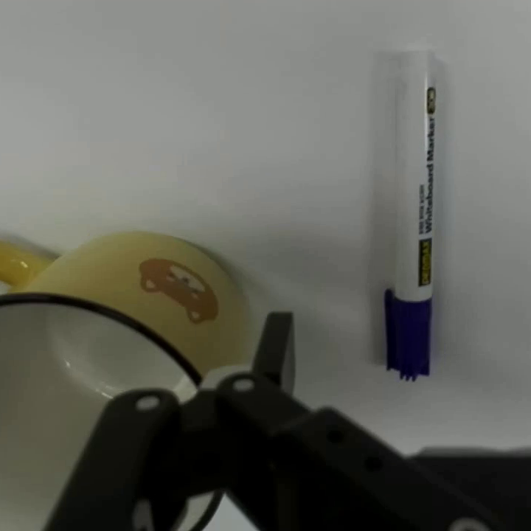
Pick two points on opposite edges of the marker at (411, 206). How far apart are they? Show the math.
Actual span: about 13.2 cm
Edges: (404, 378), (418, 51)
Span in the image = sqrt((418 - 404)^2 + (378 - 51)^2) = 327 px
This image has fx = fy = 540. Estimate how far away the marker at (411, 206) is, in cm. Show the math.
Distance = focal length * actual span / span in the image = 540 * 13.2 / 327 = 21.8 cm
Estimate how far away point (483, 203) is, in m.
0.22
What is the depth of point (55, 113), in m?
0.20
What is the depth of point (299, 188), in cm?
21.7
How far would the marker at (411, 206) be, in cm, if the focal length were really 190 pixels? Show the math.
Distance = focal length * actual span / span in the image = 190 * 13.2 / 327 = 7.7 cm
